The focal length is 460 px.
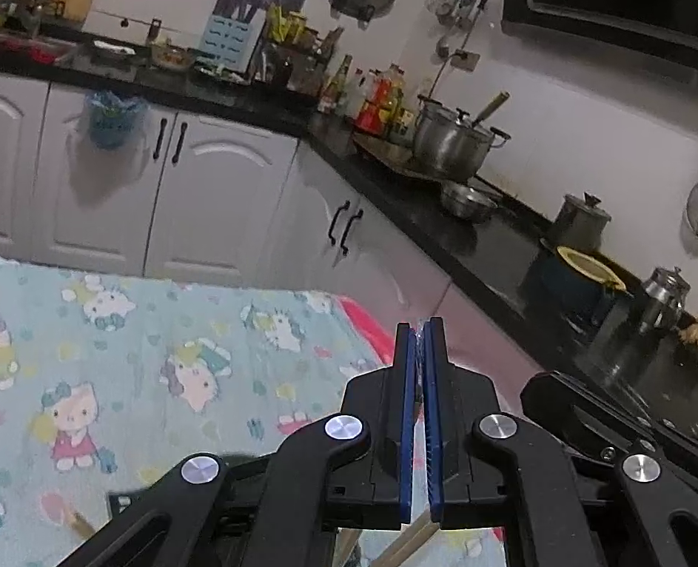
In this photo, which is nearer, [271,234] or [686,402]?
[686,402]

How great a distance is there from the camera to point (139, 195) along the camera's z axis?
4.215ft

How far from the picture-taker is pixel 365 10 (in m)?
1.702

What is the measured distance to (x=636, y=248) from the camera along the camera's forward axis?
998mm

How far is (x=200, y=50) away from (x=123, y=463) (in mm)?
1524

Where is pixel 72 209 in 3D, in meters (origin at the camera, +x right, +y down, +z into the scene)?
(-0.864, -0.197, 1.216)

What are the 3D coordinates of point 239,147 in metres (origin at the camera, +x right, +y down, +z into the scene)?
(-0.344, -0.406, 1.330)

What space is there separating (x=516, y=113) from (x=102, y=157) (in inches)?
51.58

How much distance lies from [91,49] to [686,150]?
187.0 centimetres

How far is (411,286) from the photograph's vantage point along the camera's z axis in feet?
2.963

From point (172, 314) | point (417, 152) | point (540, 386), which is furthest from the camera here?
point (417, 152)

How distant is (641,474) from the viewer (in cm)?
6.0

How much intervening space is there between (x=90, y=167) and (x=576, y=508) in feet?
4.637

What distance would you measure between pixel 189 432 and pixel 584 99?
1298 mm

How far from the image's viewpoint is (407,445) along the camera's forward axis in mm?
82

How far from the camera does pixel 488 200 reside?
99.5cm

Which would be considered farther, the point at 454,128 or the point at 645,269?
the point at 454,128

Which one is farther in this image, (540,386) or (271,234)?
(271,234)

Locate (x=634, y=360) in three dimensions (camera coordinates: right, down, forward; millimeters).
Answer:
(458, 138, 633)

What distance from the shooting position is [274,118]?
133.4cm

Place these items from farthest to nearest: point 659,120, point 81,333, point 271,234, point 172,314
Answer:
point 271,234 > point 659,120 > point 172,314 > point 81,333

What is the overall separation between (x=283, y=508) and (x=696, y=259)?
3.767 feet

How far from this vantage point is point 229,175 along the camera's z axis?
53.80 inches
